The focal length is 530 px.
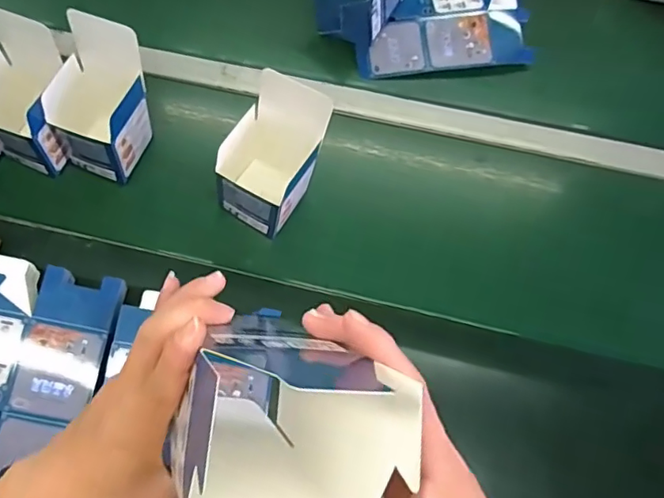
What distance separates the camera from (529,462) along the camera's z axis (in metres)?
0.616

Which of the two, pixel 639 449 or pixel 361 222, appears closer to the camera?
pixel 639 449

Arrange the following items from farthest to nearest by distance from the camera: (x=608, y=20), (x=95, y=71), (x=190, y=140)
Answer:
1. (x=608, y=20)
2. (x=190, y=140)
3. (x=95, y=71)

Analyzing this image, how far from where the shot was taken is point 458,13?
74.6cm

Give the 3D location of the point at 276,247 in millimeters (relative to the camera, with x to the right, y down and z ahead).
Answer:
(-81, -3, 738)

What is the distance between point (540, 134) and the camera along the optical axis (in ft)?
2.357

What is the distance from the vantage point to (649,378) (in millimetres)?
632

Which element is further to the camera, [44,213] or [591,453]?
[44,213]

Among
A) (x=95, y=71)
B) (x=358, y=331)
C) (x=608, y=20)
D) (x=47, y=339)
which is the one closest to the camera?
(x=358, y=331)

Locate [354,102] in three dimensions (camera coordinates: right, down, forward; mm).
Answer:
(25, -197, 718)

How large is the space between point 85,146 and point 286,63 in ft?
1.921

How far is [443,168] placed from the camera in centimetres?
70.6

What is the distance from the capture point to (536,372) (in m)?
0.631

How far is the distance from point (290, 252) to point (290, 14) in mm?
538

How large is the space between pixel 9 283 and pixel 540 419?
0.576 m

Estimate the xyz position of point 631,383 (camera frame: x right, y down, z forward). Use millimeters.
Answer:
(304, 139, 629)

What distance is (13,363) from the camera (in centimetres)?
47.3

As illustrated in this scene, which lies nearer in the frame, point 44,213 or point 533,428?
point 533,428

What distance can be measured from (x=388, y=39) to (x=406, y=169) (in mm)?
184

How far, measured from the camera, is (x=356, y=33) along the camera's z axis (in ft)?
2.321

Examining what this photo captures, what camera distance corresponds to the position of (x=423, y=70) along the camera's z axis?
0.734m

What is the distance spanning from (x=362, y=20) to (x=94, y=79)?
0.347 meters

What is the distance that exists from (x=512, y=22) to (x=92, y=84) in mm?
554
